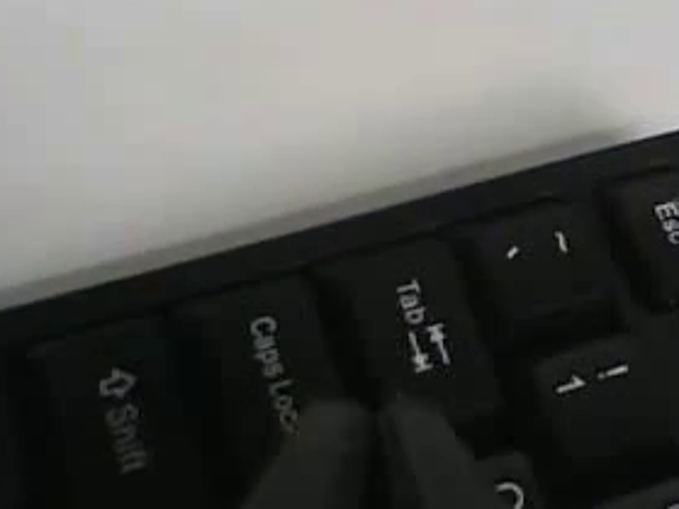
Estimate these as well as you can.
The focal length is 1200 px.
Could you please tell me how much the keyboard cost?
Sorry, the photo can't tell me that.
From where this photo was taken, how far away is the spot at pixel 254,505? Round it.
approx. 0.09 meters
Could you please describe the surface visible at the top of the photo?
A plain, pale, whitish surface.
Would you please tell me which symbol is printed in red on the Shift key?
It's an up arrow, but it's whitish, not red.
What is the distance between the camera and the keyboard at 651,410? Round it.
approx. 0.15 meters
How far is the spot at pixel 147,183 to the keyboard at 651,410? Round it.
approx. 0.08 meters
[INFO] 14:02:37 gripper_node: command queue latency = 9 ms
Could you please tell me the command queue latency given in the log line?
9 ms
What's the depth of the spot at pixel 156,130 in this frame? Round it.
approx. 0.18 meters
